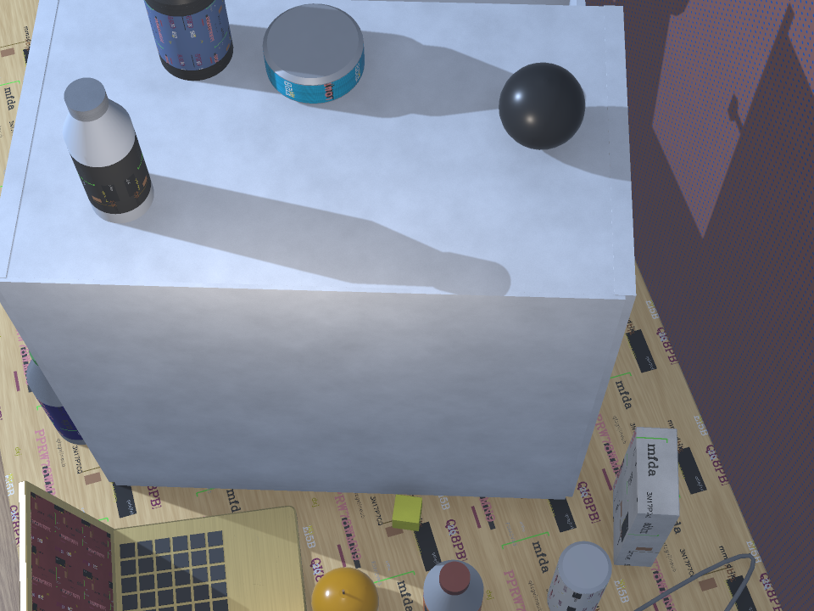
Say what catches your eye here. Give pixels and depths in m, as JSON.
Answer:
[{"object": "bottle", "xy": [453, 587], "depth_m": 1.306}, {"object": "ball", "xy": [542, 106], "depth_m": 1.073}]

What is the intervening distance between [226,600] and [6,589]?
0.814 meters

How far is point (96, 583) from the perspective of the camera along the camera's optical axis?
4.620 feet

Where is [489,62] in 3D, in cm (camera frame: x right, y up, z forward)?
(7.1, 20.9, 117.1)

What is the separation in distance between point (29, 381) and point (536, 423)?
1.753ft

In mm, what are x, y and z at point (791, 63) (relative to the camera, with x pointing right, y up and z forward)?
(389, 245, 1373)

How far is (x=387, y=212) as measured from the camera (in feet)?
3.623

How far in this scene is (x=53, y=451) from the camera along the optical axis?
1.533m

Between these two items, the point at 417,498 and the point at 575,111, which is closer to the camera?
the point at 575,111

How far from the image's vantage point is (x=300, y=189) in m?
1.114

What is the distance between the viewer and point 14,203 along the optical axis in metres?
1.110

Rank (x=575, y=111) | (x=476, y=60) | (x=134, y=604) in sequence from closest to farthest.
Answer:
(x=575, y=111) < (x=476, y=60) < (x=134, y=604)

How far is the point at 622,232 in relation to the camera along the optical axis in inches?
43.06

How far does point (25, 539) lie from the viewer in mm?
1294

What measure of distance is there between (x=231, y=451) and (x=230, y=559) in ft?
0.451

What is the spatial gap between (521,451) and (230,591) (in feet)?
1.152

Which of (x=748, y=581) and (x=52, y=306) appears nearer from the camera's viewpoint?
(x=52, y=306)

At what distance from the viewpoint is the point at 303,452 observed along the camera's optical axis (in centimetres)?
140.1
